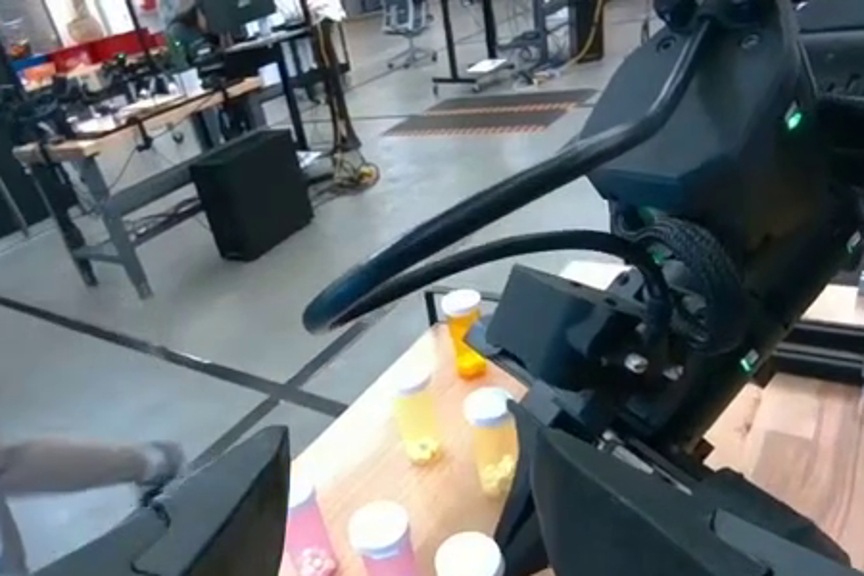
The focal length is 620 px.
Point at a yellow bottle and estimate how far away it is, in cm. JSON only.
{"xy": [463, 300], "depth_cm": 43.3}
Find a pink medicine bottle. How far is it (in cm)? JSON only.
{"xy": [310, 548], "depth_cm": 31.9}
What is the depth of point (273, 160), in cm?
341.3
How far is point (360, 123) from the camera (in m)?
5.215
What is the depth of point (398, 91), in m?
5.576
